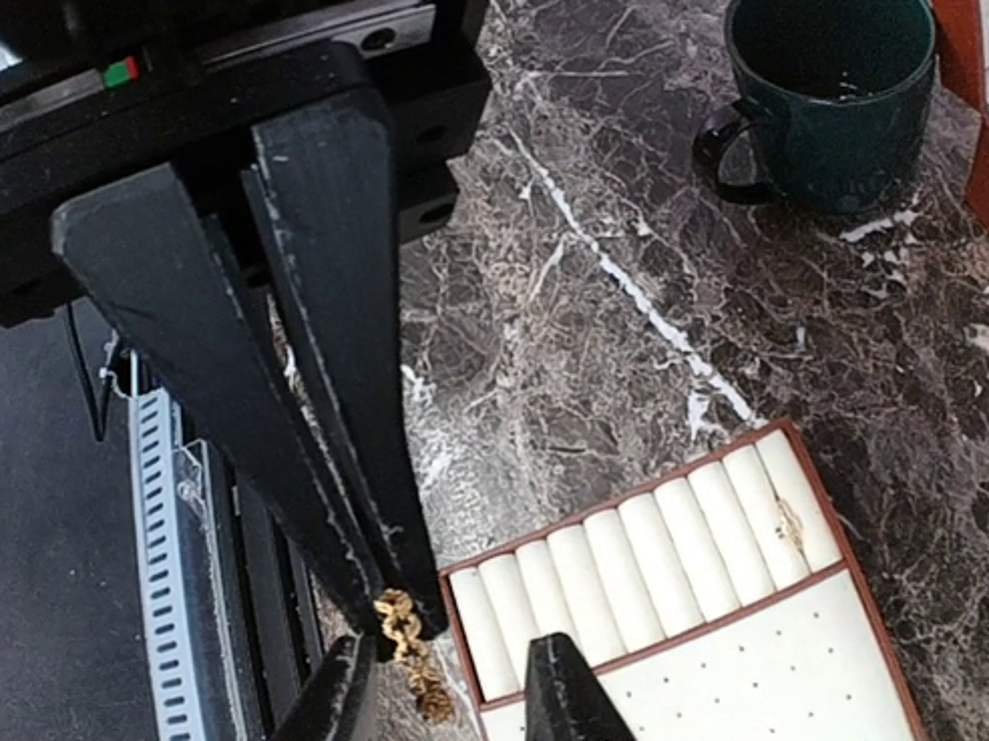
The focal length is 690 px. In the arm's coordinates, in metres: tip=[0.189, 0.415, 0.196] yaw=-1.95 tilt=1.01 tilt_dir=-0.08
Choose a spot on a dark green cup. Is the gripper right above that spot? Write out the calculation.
Dark green cup: pixel (833, 37)
Spot straight below the gripper: (644, 651)
Offset right in the picture ≈ 0.130 m
Offset up in the picture ≈ 0.240 m
Picture right, in the arm's axes = (cos(yaw), sin(yaw)) = (cos(-1.95), sin(-1.95)) = (-0.370, -0.929)
Picture up, in the arm's axes = (-sin(yaw), cos(yaw)) = (0.929, -0.370)
Move = offset right × picture right + offset up × picture up = 0.130 × (-0.370, -0.929) + 0.240 × (0.929, -0.370) = (0.175, -0.210) m
Goal = tip + move = (0.189, 0.415) + (0.175, -0.210) = (0.364, 0.205) m
Length of the move = √(0.175² + (-0.210)²) = 0.273 m
Lined up (within 0.02 m)? 0.273 ≥ 0.02, so no
